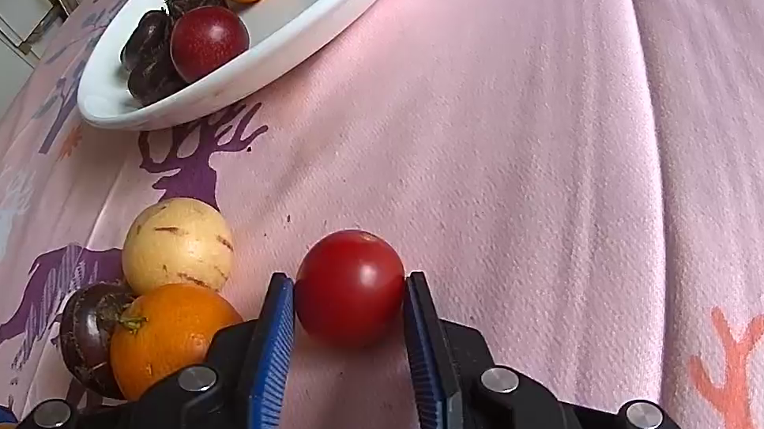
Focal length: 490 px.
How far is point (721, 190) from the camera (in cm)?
9.7
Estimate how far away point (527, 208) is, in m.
0.127
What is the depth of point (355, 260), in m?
0.116
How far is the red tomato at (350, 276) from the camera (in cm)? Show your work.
Real span ≈ 2.9 cm
Edges: (339, 345), (358, 231)
Span in the image = √((358 - 339)² + (345 - 231)²) = 116 px
Distance from the camera = focal length · real span / span in the image = 490 · 2.9 / 116 = 12.2 cm
